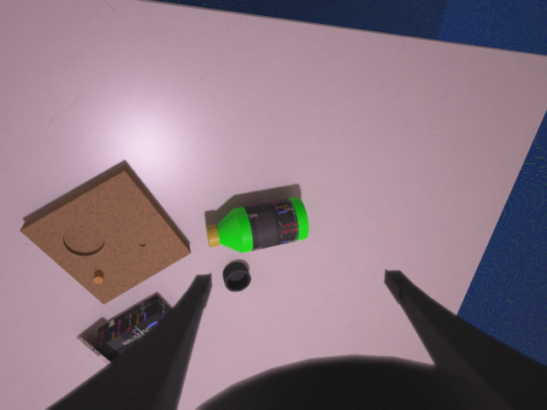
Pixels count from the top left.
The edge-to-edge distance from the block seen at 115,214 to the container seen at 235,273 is 7.1 cm.
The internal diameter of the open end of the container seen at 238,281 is 3.5 cm.
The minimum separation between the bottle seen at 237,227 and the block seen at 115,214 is 2.9 cm.
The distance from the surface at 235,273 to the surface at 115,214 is 20.5 cm.
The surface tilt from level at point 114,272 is 0 degrees.
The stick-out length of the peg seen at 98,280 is 1.2 cm.
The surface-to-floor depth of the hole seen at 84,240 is 0.6 cm.
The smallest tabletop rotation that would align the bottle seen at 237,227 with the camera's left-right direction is 2 degrees.
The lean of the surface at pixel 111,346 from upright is 89 degrees.
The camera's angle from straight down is 33 degrees.
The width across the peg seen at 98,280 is 1.1 cm.
